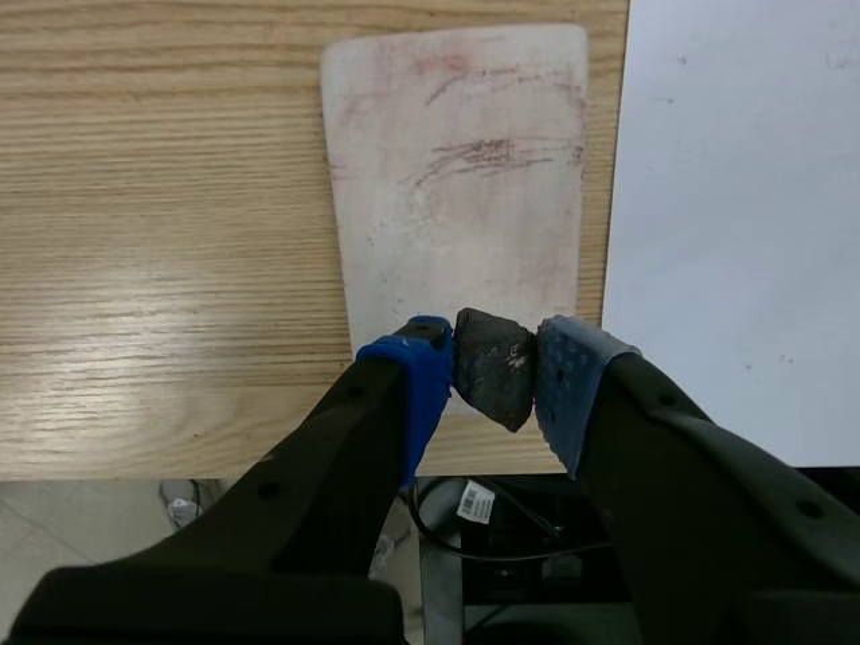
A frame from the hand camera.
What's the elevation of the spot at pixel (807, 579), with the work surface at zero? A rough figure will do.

10cm

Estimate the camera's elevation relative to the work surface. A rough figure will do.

15cm

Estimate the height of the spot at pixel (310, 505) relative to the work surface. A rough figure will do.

9cm

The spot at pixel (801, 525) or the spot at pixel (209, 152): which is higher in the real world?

The spot at pixel (801, 525)

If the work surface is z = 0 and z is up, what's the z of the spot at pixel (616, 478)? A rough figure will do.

6cm

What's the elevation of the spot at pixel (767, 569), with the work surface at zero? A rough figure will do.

9cm

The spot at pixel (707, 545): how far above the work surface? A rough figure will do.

8cm

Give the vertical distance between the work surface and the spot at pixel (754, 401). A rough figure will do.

0cm

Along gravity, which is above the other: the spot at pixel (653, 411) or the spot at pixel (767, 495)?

The spot at pixel (767, 495)

